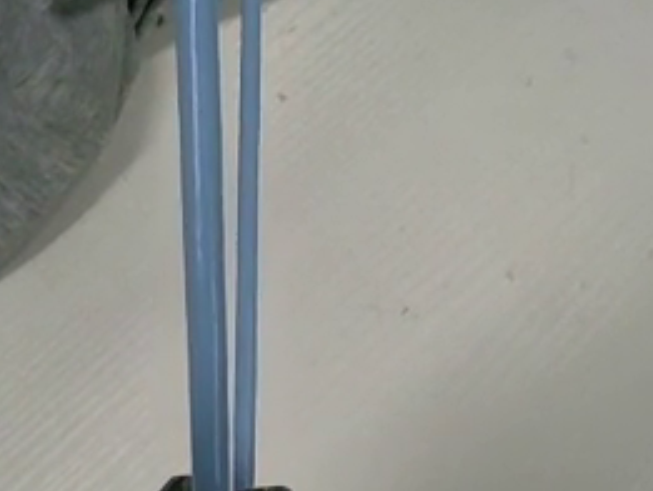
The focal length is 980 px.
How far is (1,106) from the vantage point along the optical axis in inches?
10.06

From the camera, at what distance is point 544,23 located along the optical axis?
319 mm

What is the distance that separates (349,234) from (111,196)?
71 mm

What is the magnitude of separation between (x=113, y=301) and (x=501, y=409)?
124 millimetres

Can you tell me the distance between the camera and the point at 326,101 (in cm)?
30.0

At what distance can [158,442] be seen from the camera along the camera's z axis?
0.281m

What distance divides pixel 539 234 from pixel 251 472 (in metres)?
0.116

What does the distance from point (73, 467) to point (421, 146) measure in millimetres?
141

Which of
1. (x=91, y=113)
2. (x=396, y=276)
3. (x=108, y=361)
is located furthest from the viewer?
(x=396, y=276)

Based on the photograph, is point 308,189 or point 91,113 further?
point 308,189

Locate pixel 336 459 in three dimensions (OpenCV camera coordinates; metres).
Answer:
(0.003, 0.065, 0.293)

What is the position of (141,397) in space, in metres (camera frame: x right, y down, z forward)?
(-0.054, 0.044, 0.281)

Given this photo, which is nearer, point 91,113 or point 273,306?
point 91,113

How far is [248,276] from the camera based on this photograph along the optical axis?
290 millimetres

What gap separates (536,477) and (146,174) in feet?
0.501

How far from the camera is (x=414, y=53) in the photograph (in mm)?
308

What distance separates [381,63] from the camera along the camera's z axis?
1.002 ft

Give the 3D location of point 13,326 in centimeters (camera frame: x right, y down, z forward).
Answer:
(-8.9, 2.3, 27.4)

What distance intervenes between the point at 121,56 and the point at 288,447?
0.395 feet

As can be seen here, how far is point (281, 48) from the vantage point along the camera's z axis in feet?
0.979

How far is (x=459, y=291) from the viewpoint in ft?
1.004

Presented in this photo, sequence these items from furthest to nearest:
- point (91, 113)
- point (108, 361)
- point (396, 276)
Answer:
point (396, 276) > point (108, 361) > point (91, 113)
